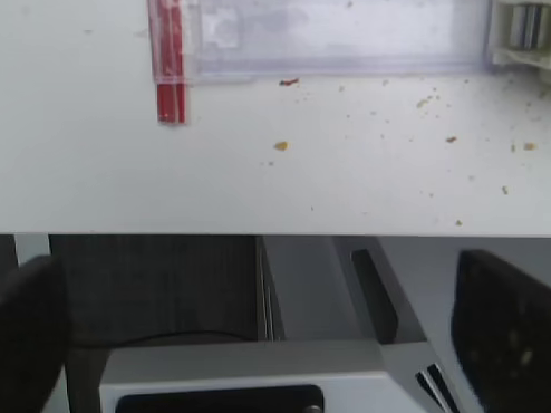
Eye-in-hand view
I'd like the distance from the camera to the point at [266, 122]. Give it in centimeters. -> 21.0
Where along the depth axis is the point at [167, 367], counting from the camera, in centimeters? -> 22.8
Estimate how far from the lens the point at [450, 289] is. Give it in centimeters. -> 49.9
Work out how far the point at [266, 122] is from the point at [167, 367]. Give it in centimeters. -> 10.8
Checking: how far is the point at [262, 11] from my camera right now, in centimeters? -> 19.3
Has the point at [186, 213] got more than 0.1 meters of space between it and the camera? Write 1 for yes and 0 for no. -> 1
